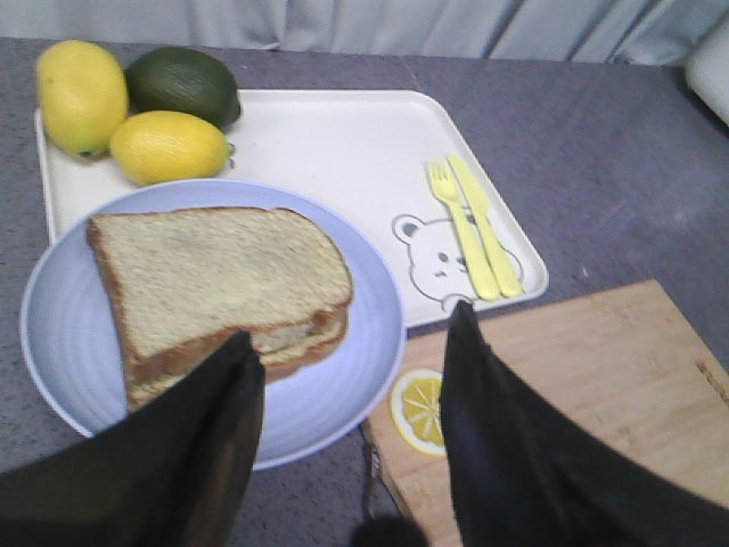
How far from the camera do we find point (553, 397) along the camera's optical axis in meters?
0.411

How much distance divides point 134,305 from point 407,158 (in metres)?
0.327

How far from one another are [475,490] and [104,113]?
38.0cm

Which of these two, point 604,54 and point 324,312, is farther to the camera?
point 604,54

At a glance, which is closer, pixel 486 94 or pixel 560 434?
pixel 560 434

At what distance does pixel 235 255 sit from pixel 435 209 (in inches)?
9.24

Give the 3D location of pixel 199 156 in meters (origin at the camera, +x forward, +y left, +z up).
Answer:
(0.403, 0.119, 0.066)

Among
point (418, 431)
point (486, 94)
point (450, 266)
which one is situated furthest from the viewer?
point (486, 94)

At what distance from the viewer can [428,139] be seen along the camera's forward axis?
1.875 feet

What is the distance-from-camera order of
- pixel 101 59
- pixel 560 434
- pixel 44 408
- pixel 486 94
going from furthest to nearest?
1. pixel 486 94
2. pixel 101 59
3. pixel 44 408
4. pixel 560 434

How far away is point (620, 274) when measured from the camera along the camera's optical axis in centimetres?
54.6

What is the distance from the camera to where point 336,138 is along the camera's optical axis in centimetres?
52.9

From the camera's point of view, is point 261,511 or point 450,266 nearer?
point 261,511

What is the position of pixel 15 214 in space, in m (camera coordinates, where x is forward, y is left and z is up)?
(0.380, 0.236, 0.022)

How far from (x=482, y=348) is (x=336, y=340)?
250 mm

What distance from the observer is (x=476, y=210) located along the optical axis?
527mm

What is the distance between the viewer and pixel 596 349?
45.2cm

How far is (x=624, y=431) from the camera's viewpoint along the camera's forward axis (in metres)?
0.412

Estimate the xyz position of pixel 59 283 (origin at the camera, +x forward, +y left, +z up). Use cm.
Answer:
(33.2, 18.0, -2.1)

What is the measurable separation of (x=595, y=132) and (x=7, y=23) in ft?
2.059

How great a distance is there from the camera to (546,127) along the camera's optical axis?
2.200 ft

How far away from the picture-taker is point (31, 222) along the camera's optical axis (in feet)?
1.248

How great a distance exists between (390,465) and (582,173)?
1.411 feet
